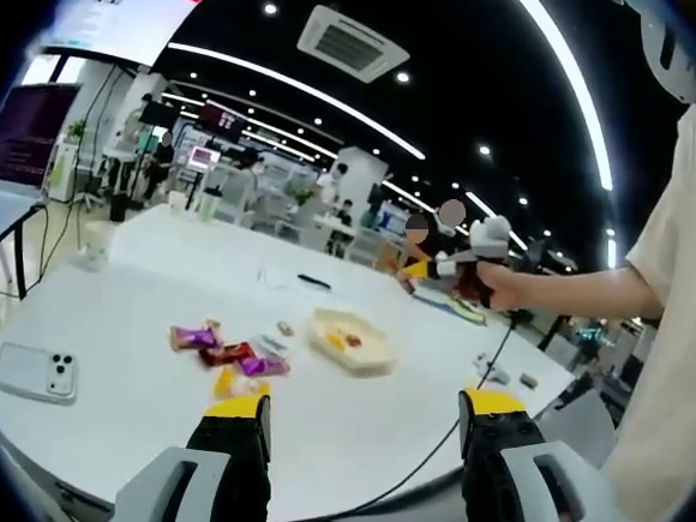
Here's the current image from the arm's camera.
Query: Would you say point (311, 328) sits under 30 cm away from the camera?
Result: No.
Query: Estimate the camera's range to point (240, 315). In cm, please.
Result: 46.9 cm.
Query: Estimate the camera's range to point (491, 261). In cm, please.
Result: 36.8 cm.
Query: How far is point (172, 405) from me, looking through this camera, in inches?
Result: 8.2 in.
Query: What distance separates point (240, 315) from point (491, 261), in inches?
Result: 18.6 in.
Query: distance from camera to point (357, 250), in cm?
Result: 325.9 cm.
